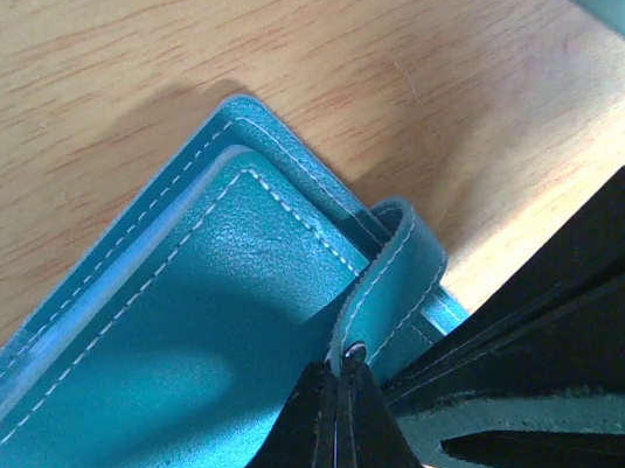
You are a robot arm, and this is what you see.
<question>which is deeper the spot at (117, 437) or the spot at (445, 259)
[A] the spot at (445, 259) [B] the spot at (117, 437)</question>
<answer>[A]</answer>
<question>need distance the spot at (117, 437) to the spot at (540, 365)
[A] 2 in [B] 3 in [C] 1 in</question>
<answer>[B]</answer>
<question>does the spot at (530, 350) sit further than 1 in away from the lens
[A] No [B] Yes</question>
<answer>[B]</answer>
